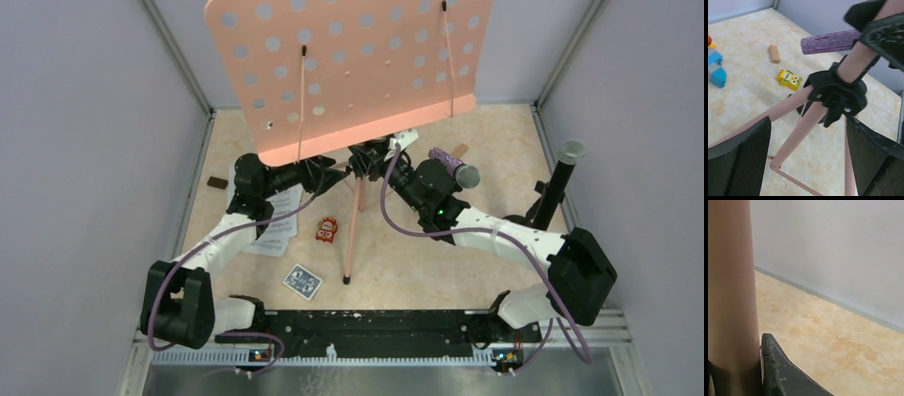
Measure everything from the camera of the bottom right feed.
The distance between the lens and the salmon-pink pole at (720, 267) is 9 centimeters.
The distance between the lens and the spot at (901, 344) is 61 centimeters.
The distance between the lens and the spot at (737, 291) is 9 centimeters.
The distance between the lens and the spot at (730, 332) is 10 centimeters.
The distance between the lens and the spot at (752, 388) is 12 centimeters.
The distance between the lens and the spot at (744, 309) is 10 centimeters.
